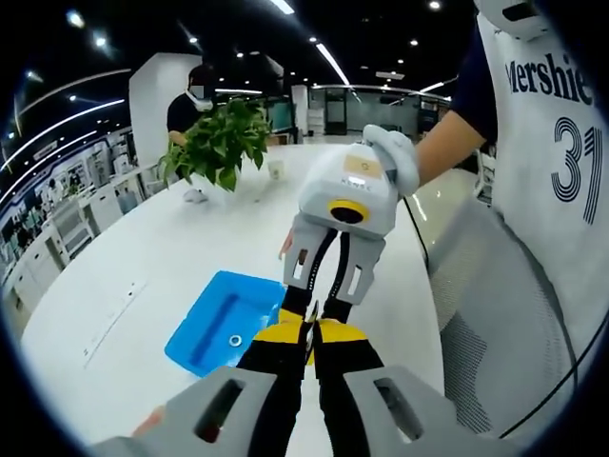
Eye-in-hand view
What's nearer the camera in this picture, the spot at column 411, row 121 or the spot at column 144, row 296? The spot at column 144, row 296
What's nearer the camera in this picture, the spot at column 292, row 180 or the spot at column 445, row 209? The spot at column 292, row 180
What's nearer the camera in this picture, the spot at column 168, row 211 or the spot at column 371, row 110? The spot at column 168, row 211
